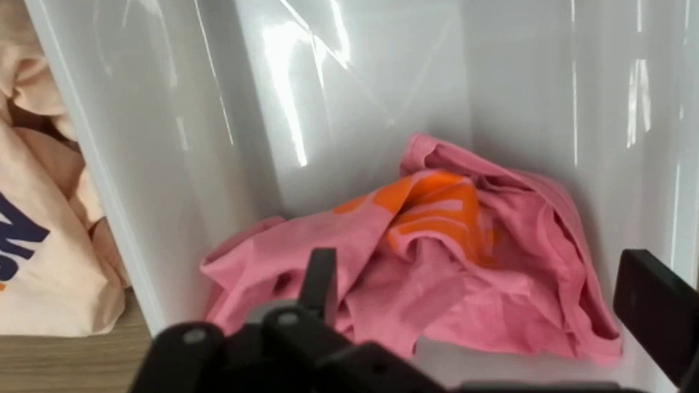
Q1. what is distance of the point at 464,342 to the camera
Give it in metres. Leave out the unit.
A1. 0.320

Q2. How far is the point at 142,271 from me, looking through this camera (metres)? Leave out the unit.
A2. 0.283

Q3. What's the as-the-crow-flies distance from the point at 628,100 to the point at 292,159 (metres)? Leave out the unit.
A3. 0.203

